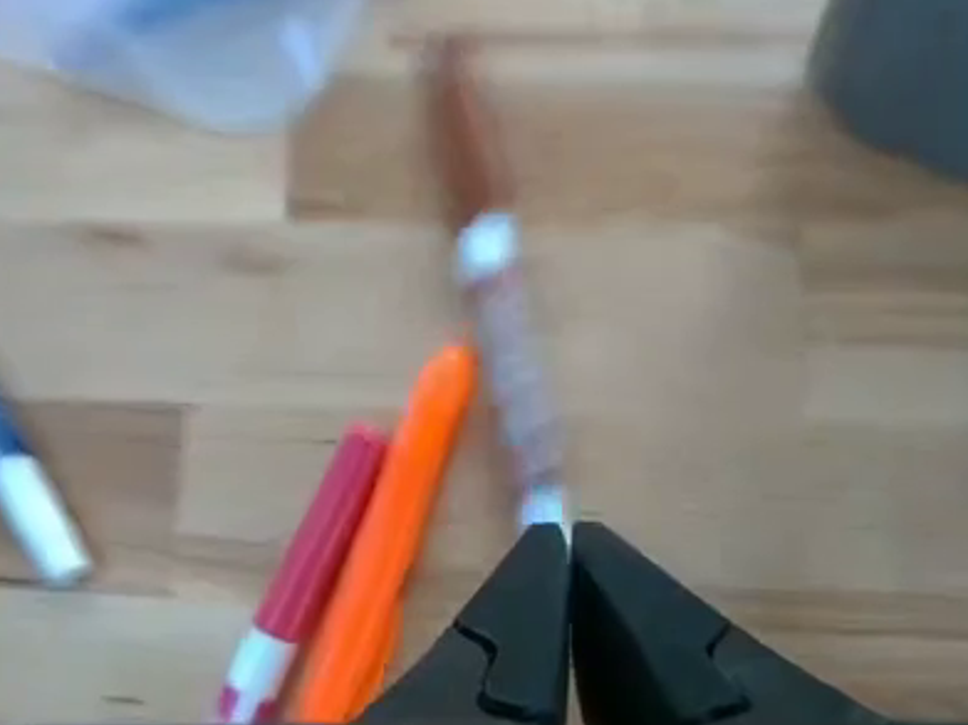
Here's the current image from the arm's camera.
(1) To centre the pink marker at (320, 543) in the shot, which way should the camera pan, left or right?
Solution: left
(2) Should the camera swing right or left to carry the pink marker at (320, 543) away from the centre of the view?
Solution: right
